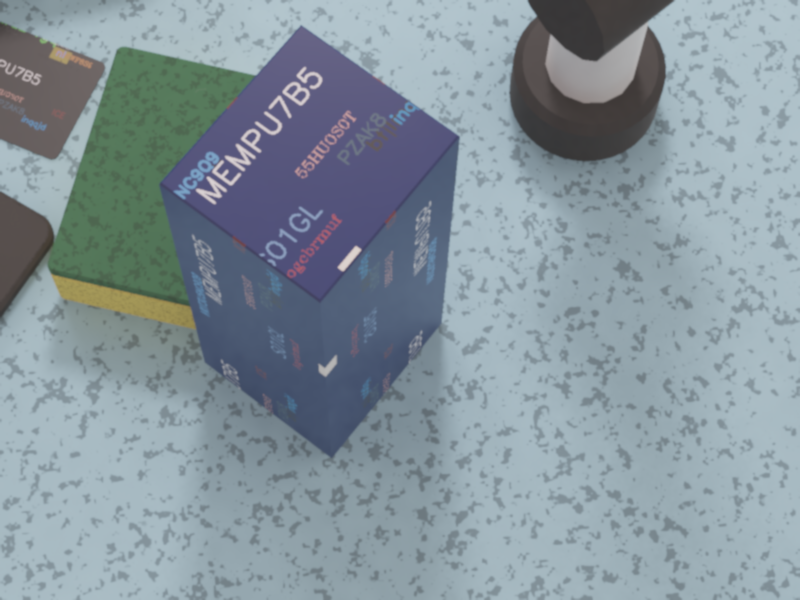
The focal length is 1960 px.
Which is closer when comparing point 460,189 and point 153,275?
point 153,275

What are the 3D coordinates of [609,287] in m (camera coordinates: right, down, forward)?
(0.094, -0.006, 0.879)

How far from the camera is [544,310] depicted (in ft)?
2.872

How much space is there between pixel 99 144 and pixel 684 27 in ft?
0.921

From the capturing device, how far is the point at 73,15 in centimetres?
92.3

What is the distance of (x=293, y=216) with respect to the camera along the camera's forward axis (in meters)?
0.675

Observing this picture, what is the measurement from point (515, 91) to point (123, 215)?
0.607 ft

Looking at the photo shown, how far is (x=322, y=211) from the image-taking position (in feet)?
2.217

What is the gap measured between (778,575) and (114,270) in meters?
0.312

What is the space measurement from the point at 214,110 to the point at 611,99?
6.95 inches

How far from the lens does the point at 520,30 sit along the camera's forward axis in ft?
3.030

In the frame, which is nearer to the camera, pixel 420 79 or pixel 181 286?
pixel 181 286

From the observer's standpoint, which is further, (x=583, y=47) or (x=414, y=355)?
(x=414, y=355)

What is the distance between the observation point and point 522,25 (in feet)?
3.033

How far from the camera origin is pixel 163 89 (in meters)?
0.870

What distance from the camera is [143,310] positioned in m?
0.860

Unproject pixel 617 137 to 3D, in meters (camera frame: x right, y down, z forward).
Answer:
(0.097, -0.073, 0.877)
